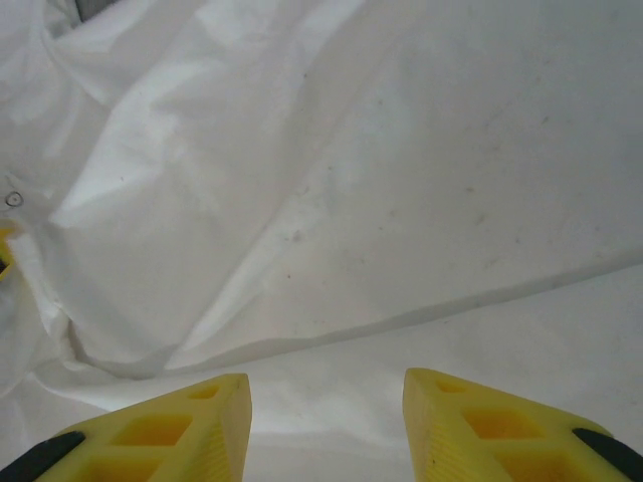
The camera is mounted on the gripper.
### which is deeper the surface at 57,221 or the surface at 489,203
Looks like the surface at 57,221.

### which is deeper the surface at 407,19 or the surface at 587,214
Looks like the surface at 407,19.

### which is deeper the surface at 433,112 or the surface at 9,312
Looks like the surface at 9,312.

